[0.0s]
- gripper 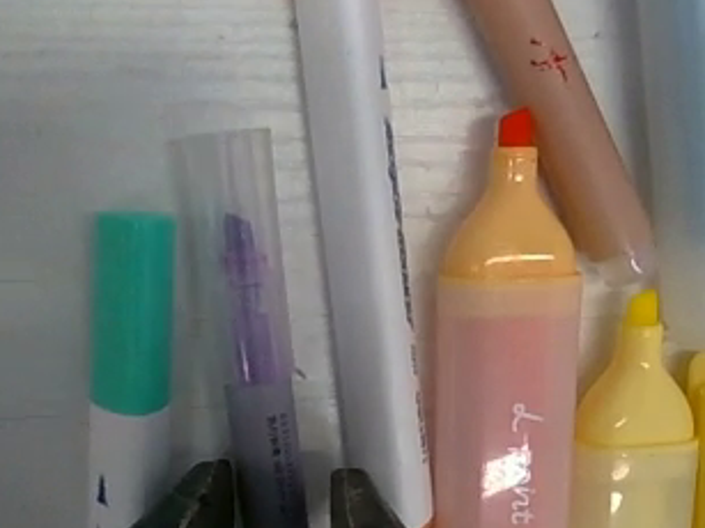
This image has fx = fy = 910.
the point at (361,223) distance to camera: 0.141 m.
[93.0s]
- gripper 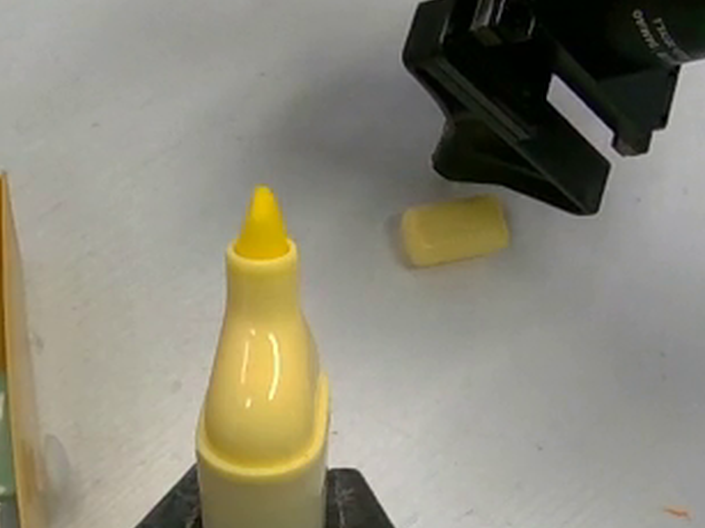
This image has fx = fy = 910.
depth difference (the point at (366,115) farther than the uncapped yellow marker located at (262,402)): 0.299 m.
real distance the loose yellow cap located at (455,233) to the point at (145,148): 0.128 m.
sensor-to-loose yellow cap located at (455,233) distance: 0.365 m.
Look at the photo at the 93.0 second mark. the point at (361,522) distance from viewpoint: 0.111 m.
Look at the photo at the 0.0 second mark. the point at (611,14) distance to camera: 0.153 m.
